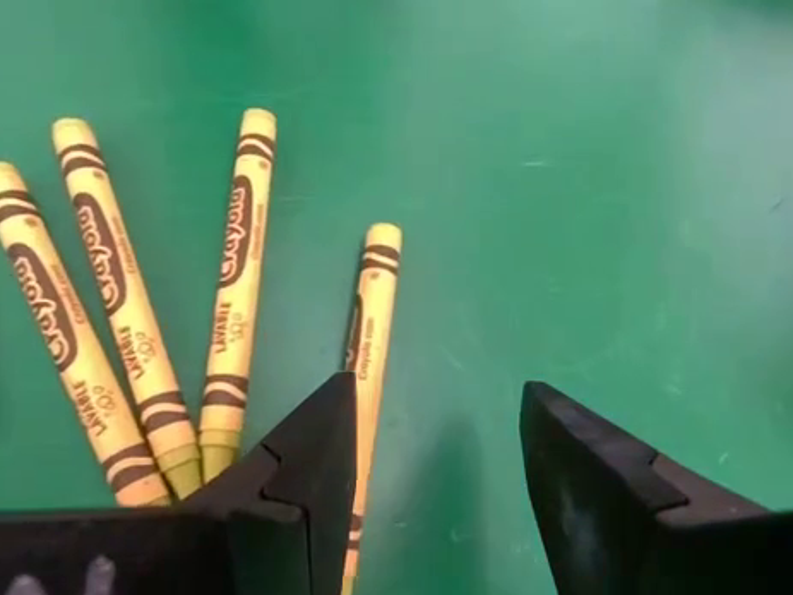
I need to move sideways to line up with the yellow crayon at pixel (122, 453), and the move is 5.9 centimetres left.
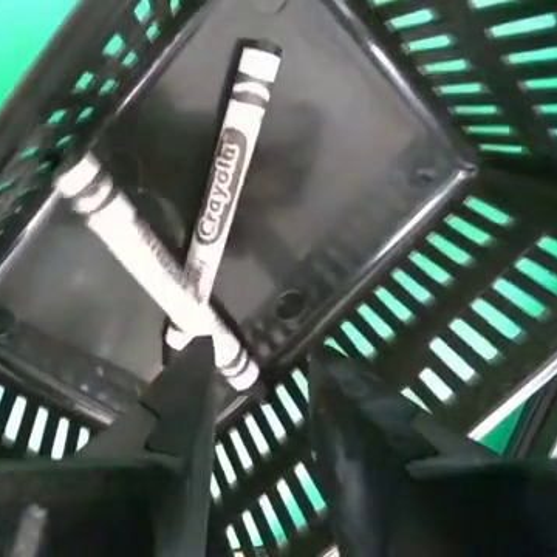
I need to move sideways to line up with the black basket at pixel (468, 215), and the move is 5.8 centimetres right.
